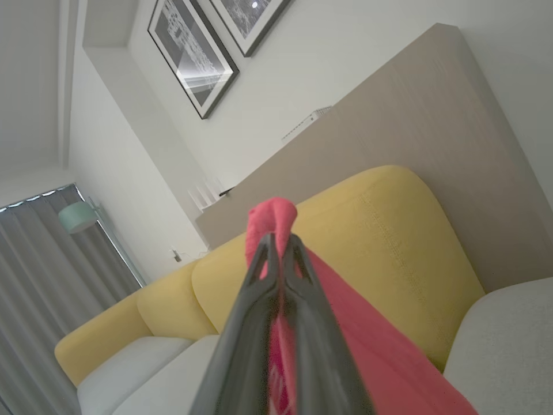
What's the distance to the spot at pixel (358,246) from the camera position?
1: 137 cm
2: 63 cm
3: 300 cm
2
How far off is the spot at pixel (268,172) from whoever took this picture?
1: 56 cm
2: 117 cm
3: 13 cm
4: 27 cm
2
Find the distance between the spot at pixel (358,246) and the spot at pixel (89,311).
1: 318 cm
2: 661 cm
1
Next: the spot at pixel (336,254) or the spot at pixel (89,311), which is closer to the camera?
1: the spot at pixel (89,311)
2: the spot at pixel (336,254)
2
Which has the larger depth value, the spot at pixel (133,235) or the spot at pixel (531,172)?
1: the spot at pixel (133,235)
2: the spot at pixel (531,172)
1
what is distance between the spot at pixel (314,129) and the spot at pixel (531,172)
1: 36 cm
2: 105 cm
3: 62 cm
3
